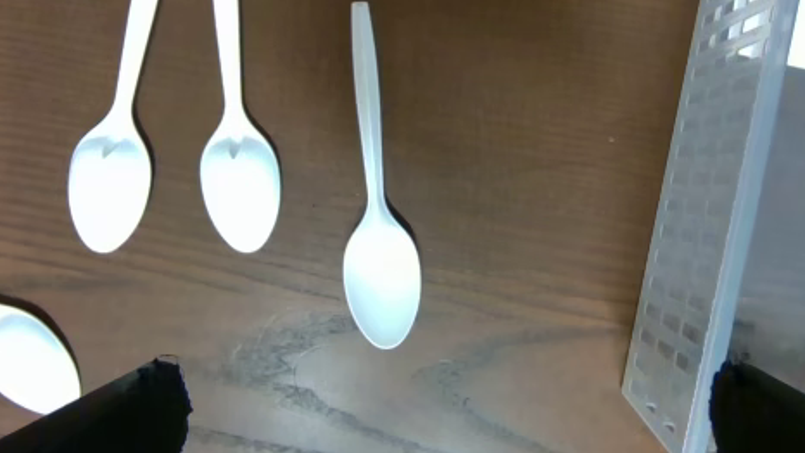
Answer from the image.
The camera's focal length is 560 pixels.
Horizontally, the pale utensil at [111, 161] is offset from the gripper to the left.
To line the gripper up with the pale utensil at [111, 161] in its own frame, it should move 158 mm to the left and 30 mm down.
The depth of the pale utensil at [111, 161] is 265 mm.
